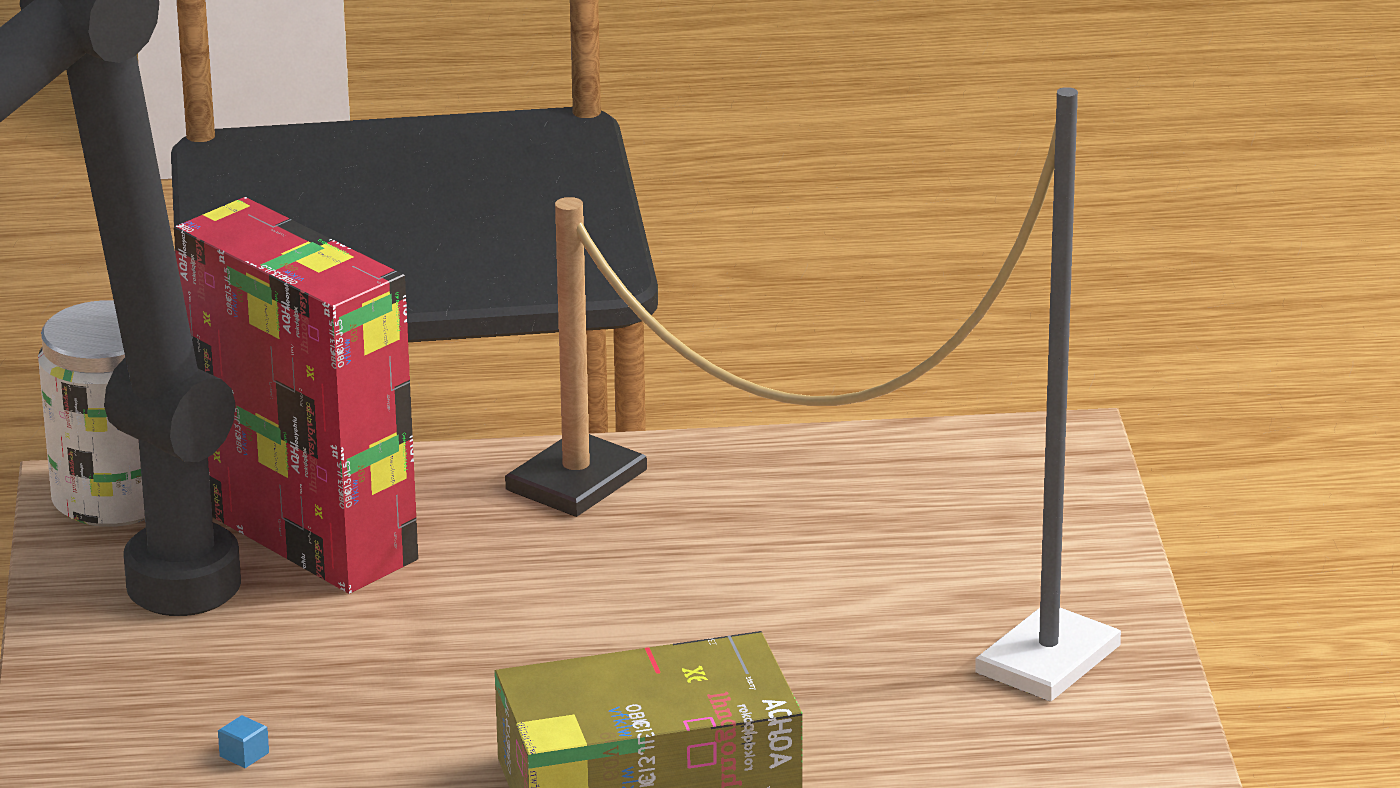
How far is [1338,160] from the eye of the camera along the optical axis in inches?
210.88

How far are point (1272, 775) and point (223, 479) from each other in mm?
1469

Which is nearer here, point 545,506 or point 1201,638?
point 545,506

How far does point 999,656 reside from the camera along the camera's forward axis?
292.0cm

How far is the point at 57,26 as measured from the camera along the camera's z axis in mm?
2755

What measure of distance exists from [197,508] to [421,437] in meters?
1.821

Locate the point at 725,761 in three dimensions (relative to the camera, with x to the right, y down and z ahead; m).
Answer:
(0.016, 0.227, 2.773)

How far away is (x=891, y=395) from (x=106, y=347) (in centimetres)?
192.7

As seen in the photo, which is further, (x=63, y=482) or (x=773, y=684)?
(x=63, y=482)

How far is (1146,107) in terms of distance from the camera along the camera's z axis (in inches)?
216.04

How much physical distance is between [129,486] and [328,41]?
2.233 m

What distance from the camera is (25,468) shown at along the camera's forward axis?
10.411ft

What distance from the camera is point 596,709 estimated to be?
277.5cm

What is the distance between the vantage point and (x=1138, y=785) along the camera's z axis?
2817mm

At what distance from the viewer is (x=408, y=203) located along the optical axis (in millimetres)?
4269

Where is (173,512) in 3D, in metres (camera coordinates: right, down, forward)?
(-0.349, 0.079, 2.976)

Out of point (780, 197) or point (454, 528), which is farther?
point (780, 197)
